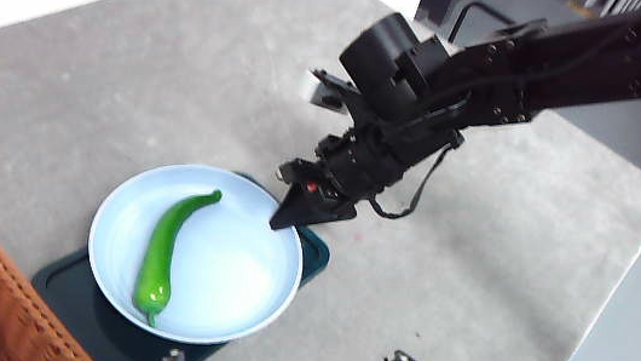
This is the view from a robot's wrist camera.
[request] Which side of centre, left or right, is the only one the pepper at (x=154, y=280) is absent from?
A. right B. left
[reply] A
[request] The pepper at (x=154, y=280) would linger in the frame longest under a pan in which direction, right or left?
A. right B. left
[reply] B
